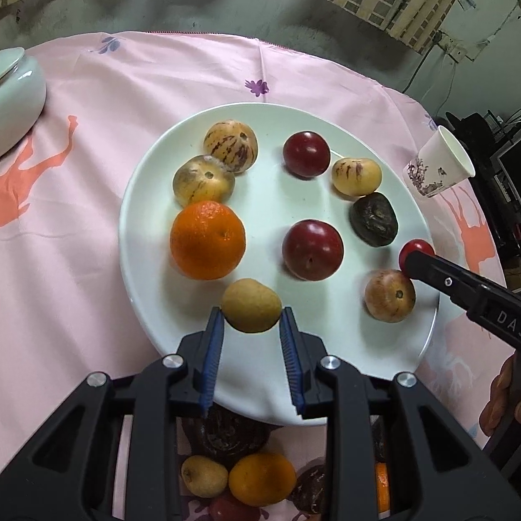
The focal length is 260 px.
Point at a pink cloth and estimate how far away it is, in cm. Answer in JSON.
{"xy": [43, 276], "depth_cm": 12.9}
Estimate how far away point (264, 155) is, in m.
0.218
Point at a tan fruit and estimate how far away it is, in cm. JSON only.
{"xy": [251, 305], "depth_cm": 11.3}
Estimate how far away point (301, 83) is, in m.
0.296
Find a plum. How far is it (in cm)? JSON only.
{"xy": [312, 249], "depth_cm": 15.3}
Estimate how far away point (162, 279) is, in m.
0.144
